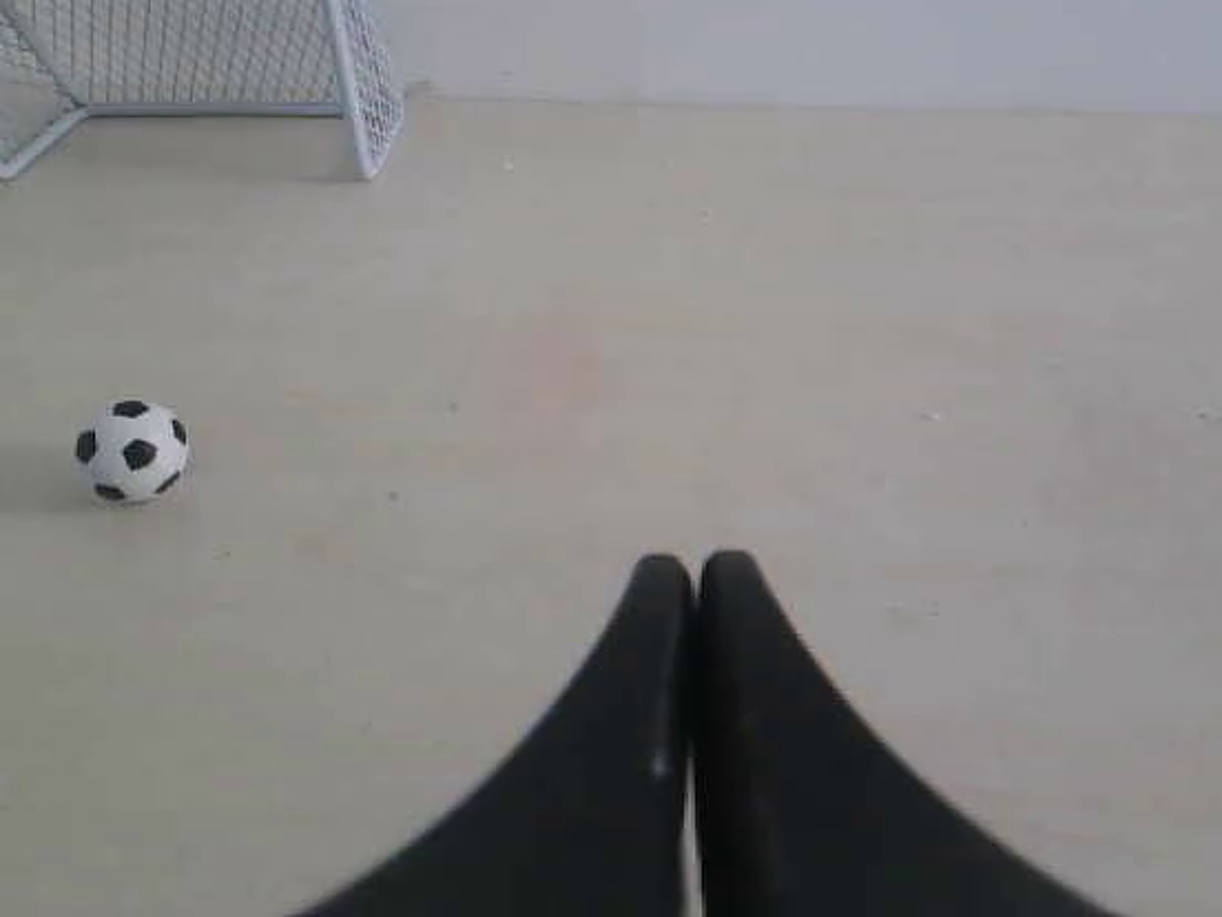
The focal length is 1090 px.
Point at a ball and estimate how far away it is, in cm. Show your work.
Location: (129, 450)
Endpoints: (131, 402), (131, 501)
Size in pixels = 501 - 402 = 99 px
True size: about 3.4 cm
Distance from the camera = focal length * true size / size in pixels = 1090 * 3.4 / 99 = 37.4 cm
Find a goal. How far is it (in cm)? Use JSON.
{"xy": [125, 25], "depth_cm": 61.9}
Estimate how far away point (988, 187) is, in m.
0.58
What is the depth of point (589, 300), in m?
0.49
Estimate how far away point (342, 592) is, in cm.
35.3
